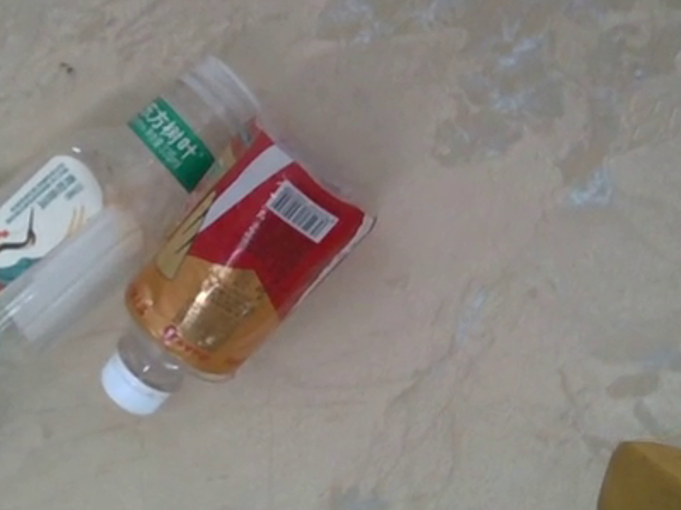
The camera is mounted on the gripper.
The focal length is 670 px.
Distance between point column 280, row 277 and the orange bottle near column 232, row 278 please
1.8 cm

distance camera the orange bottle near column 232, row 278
24.2 cm

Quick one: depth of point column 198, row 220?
24.4 cm

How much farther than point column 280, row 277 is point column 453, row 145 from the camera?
5.2 cm

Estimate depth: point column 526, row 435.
27.5 cm

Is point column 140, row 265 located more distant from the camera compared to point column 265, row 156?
yes

